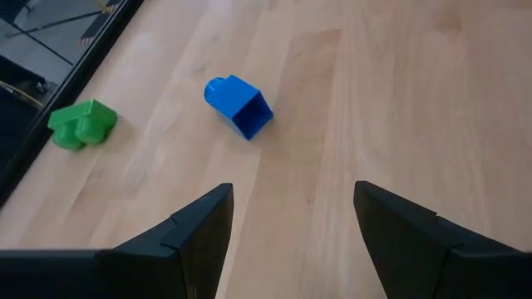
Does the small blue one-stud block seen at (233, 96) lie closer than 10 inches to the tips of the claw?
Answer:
Yes.
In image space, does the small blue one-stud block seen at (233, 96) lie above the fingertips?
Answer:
Yes.
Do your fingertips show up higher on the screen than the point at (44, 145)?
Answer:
No.
